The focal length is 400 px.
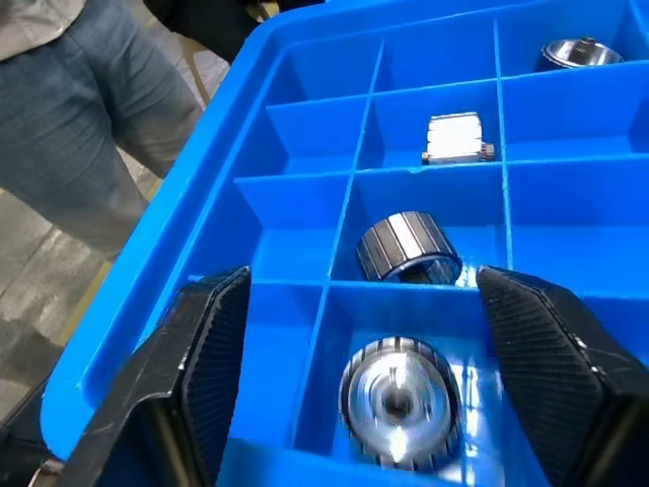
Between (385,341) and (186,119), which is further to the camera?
(186,119)

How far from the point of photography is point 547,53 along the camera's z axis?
16.7 cm

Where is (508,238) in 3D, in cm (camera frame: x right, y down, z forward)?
(6.2, -0.1, 13.0)

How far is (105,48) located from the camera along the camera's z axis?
0.60m

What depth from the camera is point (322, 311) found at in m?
0.13

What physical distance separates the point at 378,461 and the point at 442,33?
0.18m

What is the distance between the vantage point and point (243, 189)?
17.4cm

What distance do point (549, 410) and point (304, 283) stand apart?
0.08m

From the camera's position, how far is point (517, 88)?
158mm

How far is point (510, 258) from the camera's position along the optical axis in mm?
122

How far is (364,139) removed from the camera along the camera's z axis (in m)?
0.17

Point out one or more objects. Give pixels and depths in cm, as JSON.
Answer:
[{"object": "roller", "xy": [398, 403], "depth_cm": 10.7}]

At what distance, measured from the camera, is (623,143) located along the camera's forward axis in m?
0.16

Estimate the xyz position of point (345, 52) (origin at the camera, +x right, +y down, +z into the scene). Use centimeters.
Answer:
(1.4, -9.8, 20.5)

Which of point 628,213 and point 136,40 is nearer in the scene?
point 628,213

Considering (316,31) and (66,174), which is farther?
(66,174)

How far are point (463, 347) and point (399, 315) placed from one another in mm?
25

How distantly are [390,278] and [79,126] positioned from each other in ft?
2.03
